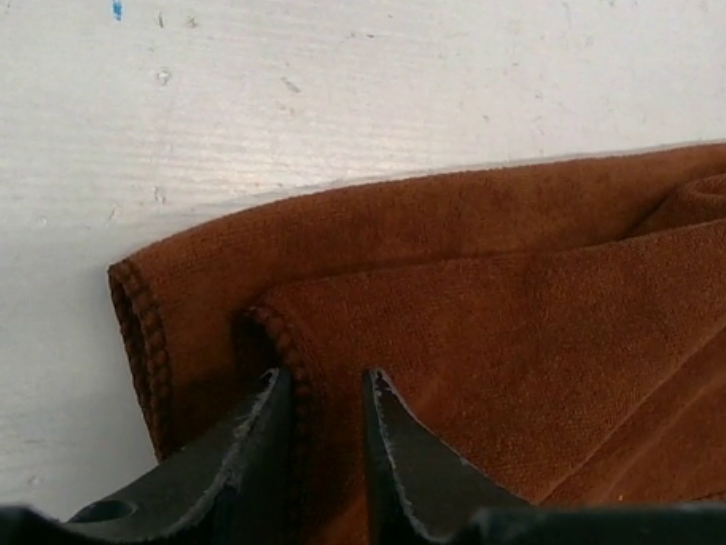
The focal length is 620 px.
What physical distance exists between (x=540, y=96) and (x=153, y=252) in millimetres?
133

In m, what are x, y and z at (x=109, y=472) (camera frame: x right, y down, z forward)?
(-0.065, 0.051, 0.157)

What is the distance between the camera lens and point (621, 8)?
0.702 ft

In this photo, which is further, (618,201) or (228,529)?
(618,201)

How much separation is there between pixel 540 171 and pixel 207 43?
0.348 ft

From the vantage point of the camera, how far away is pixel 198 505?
0.073 m

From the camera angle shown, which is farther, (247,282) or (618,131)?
(618,131)

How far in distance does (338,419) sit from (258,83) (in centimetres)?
9.1

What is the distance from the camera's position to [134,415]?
0.521 feet

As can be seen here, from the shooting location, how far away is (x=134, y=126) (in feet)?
0.512

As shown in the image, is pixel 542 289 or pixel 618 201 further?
pixel 618 201

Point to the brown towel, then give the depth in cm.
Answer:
(559, 319), 17.7 cm

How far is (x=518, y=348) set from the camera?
0.173 m

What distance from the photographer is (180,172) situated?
0.161 meters

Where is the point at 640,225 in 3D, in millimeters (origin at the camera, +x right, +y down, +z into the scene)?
(94, -16, 209)

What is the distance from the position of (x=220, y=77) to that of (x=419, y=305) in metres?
0.080

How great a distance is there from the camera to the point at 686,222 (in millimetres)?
206

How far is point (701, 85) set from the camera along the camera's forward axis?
0.754 feet
